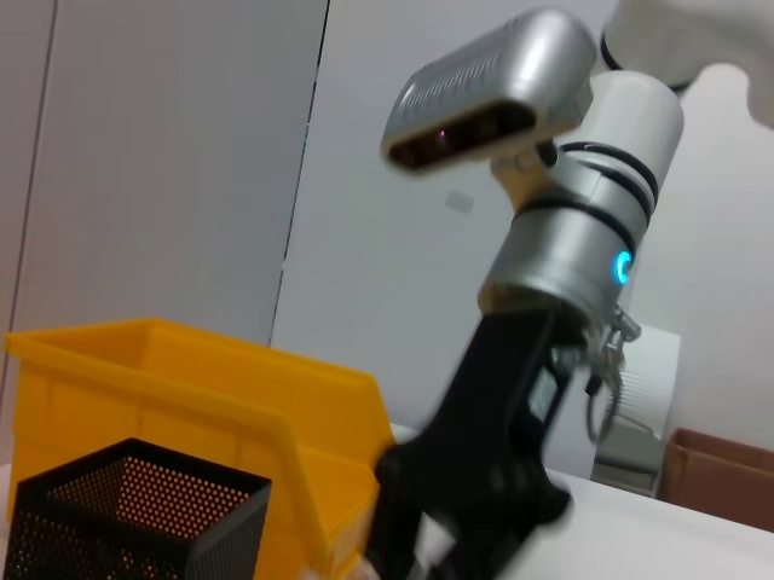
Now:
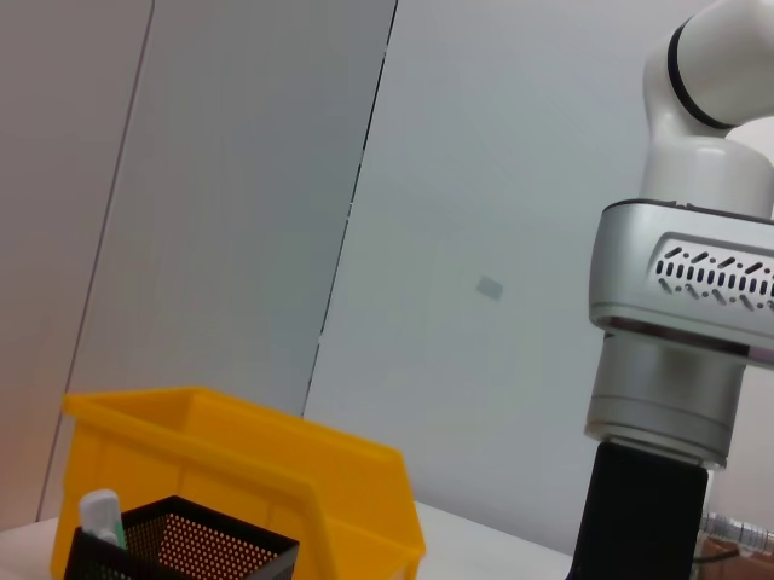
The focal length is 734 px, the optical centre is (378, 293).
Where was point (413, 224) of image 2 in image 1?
[375, 138]
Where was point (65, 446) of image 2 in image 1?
[15, 388]
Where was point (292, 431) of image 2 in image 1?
[258, 362]
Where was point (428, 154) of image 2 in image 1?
[389, 61]
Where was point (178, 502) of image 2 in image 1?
[136, 444]
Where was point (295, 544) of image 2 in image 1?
[268, 482]
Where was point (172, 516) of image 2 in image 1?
[130, 460]
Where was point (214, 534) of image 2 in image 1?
[178, 476]
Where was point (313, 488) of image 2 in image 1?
[284, 421]
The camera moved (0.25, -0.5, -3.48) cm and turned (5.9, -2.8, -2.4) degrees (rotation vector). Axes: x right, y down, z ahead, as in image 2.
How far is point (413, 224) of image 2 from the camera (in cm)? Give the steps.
Same point in image 1: (375, 138)
Lens distortion: small
With the camera's turn undone = (375, 138) rotated by (-5.9, 2.8, 2.4) degrees = (416, 216)
Shift in y = 216 - 224 = -8 px, too small to triangulate
Depth ~ 90.0 cm
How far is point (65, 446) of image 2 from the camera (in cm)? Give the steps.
Same point in image 1: (15, 388)
Lens distortion: small
With the camera's turn undone = (15, 388) rotated by (-5.9, 2.8, 2.4) degrees = (48, 448)
Shift in x = 48 - 65 = -17 px
Pixels from centre = 48 - 378 = -330 px
Depth = (focal length * move right - pixels from centre * move ahead) / shift = (734 * 0.25 - (-330) * (-3.48)) / (-17) = (183.5 - 1148.4) / (-17) = -964.9 / (-17) = 56.8 cm
